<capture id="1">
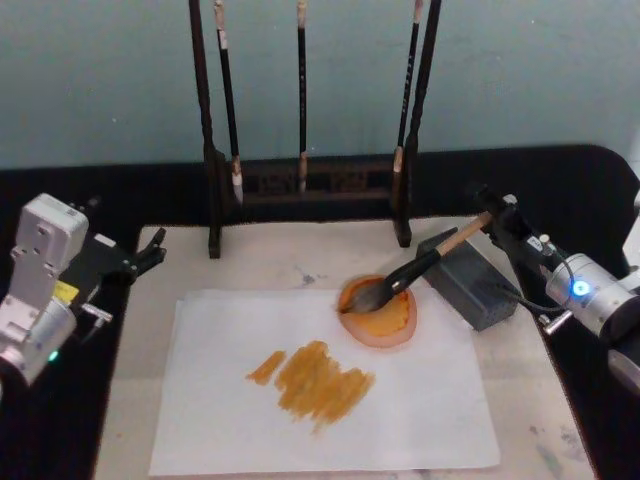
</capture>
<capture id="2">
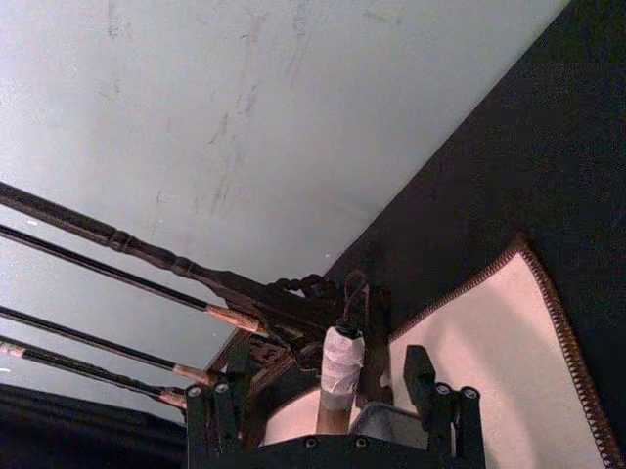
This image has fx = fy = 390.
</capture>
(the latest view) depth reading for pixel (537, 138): 23.4 cm
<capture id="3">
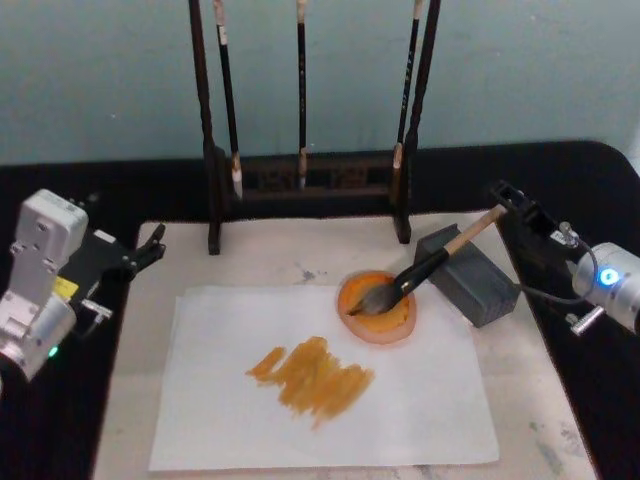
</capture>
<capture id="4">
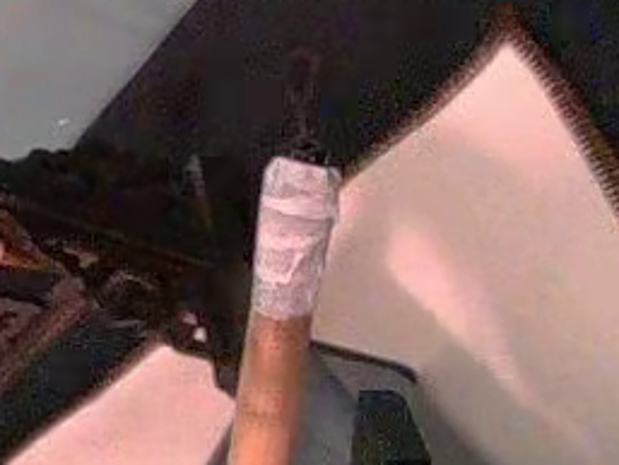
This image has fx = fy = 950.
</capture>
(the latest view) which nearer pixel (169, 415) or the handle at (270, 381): the handle at (270, 381)
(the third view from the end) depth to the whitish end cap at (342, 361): 14.0 cm
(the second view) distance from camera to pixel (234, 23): 29.3 cm
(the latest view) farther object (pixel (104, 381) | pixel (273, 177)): pixel (104, 381)
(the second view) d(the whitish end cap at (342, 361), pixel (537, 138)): 19.0 cm
